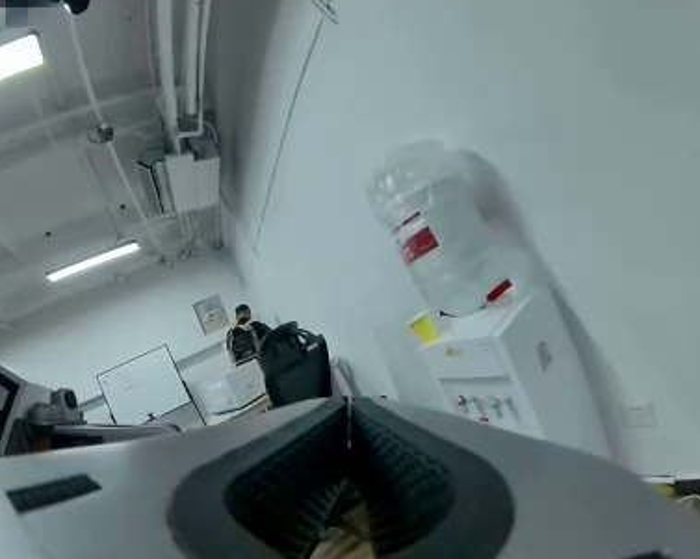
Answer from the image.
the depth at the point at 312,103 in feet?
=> about 4.0 feet
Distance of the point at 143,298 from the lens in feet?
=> about 12.8 feet
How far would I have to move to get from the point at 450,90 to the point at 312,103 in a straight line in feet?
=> about 2.6 feet
